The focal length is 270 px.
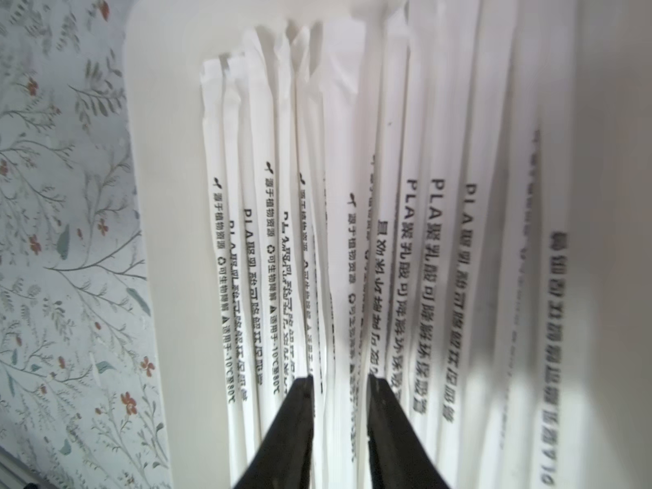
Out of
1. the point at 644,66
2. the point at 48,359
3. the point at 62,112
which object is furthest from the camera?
the point at 48,359

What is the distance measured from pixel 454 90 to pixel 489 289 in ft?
0.240

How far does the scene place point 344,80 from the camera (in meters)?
0.111

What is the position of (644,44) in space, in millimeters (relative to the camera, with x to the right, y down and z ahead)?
(97, -56, 78)

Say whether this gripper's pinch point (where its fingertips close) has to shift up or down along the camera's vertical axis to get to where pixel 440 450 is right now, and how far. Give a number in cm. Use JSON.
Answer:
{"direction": "down", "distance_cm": 3.9}

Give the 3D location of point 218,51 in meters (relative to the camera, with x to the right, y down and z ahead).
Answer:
(-0.053, -0.089, 0.136)

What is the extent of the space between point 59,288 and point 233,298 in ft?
0.718

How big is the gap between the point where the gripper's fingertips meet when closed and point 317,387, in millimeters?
51

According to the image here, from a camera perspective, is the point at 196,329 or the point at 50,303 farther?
the point at 50,303

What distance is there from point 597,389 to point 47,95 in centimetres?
39.4

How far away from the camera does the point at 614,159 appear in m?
0.085

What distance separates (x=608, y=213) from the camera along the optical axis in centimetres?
8.8

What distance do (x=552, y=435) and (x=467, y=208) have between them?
0.090 metres

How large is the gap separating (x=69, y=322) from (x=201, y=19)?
27.6cm

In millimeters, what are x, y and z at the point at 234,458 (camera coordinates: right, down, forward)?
(-54, 118, 167)

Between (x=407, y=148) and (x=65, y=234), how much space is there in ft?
0.973

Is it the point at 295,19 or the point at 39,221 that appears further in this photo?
the point at 39,221

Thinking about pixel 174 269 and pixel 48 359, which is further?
pixel 48 359

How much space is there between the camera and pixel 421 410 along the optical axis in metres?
0.126

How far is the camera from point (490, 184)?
0.100 meters

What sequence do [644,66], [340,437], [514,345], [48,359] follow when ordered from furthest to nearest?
[48,359] > [340,437] > [514,345] > [644,66]

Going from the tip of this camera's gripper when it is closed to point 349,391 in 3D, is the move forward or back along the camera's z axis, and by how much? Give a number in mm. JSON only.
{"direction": "forward", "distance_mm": 38}

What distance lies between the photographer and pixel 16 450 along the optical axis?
1.168ft

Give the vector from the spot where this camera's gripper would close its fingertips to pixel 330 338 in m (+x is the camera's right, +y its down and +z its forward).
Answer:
(-0.002, -0.006, 0.040)

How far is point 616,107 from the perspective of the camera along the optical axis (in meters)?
0.082

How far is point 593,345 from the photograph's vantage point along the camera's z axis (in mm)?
95

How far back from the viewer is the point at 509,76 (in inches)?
3.68
